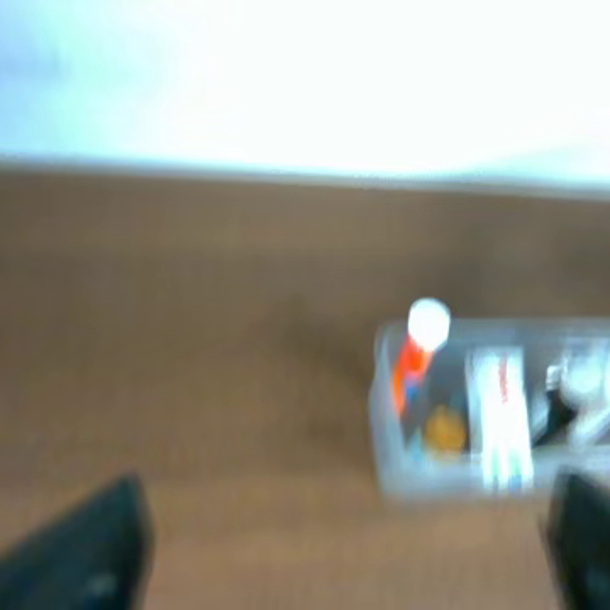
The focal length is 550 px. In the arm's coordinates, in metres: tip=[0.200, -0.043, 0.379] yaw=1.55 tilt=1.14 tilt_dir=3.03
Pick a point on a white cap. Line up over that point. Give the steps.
White cap: pixel (429, 314)
Going straight down, the gripper lands: below the picture
Error right in the picture ~ 0.112 m
Error up in the picture ~ 0.249 m
Picture right, in the arm's axes = (cos(yaw), sin(yaw)) = (cos(1.55), sin(1.55)) = (0.021, 1.000)
Picture up, in the arm's axes = (-sin(yaw), cos(yaw)) = (-1.000, 0.021)
Move = error right * picture right + error up * picture up = 0.112 * (0.021, 1.000) + 0.249 * (-1.000, 0.021) = (-0.247, 0.117) m
New position = tip + move = (0.200, -0.043) + (-0.247, 0.117) = (-0.047, 0.074) m
Distance to move = sqrt((-0.247)**2 + 0.117**2) = 0.273 m
Lined up already (within 0.02 m)? 0.273 >= 0.02, so no
